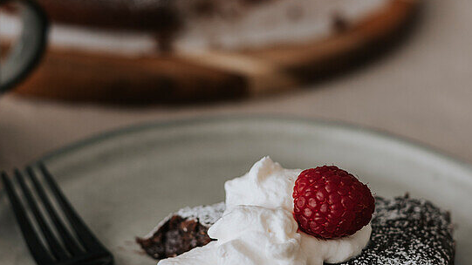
The raspberry seen at column 331, row 202 — how wide is it in reality? Report lengths in inches. Answer in JSON.
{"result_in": 0.9}
